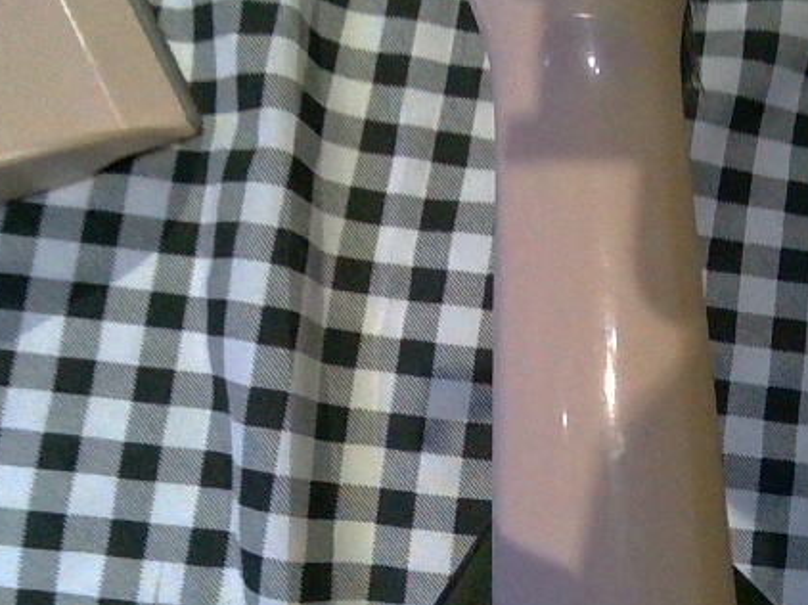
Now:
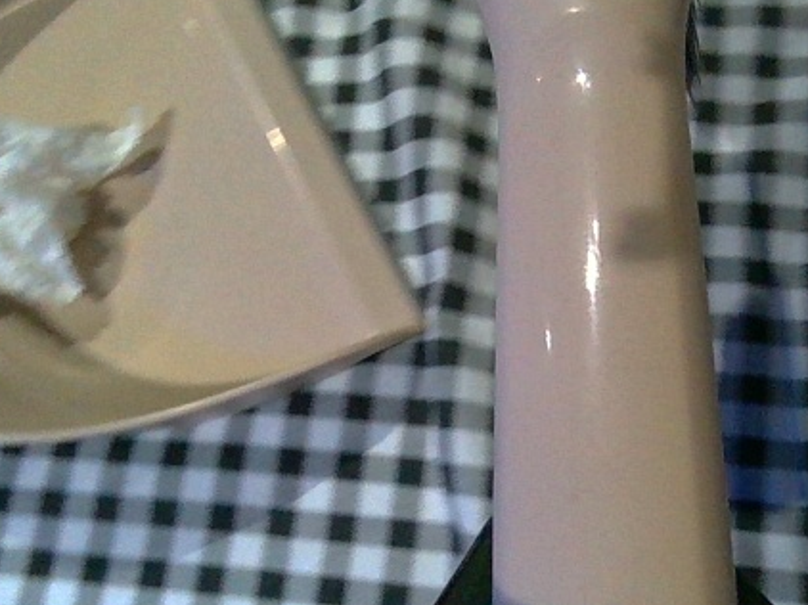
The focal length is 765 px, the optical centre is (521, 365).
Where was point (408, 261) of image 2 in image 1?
[174, 45]
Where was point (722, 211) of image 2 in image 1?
hidden
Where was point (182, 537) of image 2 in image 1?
out of view
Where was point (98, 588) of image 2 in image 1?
out of view
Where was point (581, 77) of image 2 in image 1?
moved
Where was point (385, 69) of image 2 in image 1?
out of view
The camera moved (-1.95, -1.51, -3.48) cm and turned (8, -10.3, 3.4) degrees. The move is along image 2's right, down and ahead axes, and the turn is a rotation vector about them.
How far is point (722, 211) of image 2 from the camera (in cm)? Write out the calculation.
Match in image 1: hidden, so can't triangulate
Estimated depth ≈ 25.8 cm
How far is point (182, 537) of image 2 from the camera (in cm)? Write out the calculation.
Match in image 1: out of view, so can't triangulate
Estimated depth ≈ 24.8 cm
